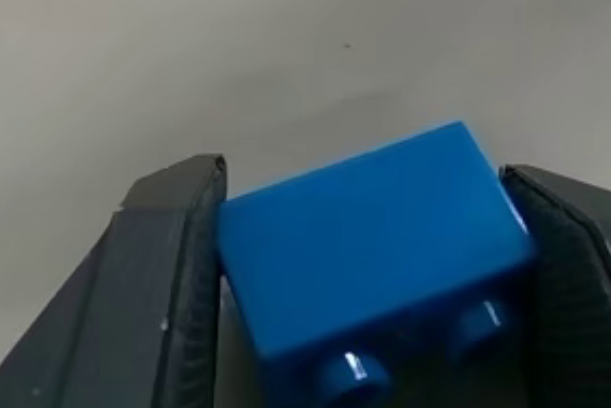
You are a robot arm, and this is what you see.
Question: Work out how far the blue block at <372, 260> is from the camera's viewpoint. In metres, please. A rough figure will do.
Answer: 0.09

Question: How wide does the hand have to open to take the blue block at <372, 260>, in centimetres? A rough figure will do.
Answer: 3

